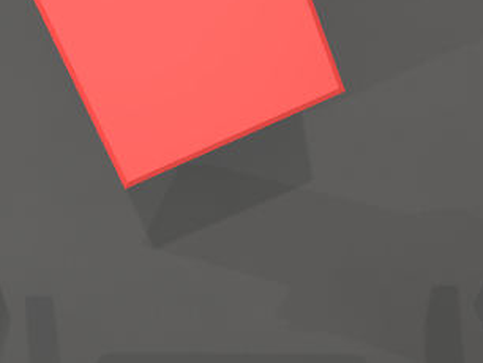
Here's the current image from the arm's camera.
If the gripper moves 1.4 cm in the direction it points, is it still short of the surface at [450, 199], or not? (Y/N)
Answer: Y
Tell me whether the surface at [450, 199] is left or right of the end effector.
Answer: Right
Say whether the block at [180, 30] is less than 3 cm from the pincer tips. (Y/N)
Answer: N
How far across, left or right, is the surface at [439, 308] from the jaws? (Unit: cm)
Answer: Right 4.6 cm
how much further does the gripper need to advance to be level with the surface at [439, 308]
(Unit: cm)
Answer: 1.8 cm
